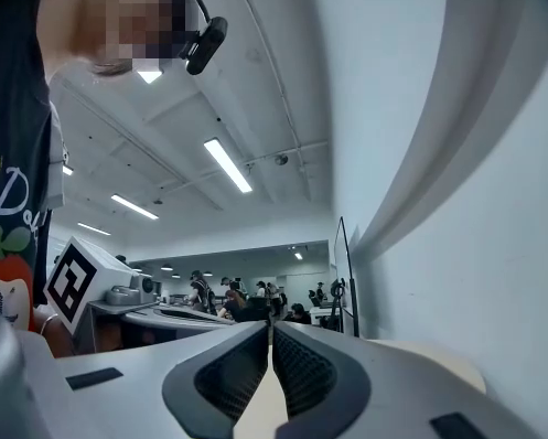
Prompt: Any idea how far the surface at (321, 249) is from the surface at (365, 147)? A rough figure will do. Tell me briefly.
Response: That's roughly 4.4 metres.

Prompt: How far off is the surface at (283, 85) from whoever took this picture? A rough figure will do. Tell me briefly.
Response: Roughly 1.6 metres.

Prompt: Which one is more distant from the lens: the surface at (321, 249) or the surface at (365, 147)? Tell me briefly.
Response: The surface at (321, 249) lies farther out.

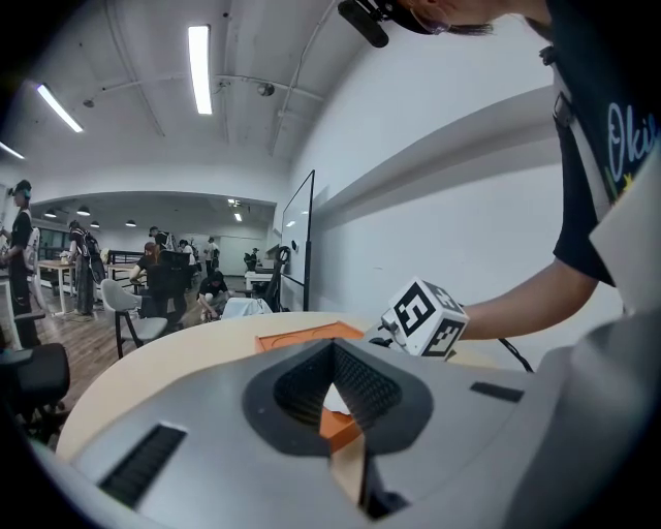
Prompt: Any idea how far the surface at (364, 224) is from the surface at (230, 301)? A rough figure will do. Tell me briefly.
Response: That's roughly 1.2 metres.

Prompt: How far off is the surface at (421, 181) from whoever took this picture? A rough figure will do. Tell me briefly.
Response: Roughly 0.6 metres.

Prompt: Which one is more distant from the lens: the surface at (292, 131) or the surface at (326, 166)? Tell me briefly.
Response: The surface at (292, 131) lies farther out.

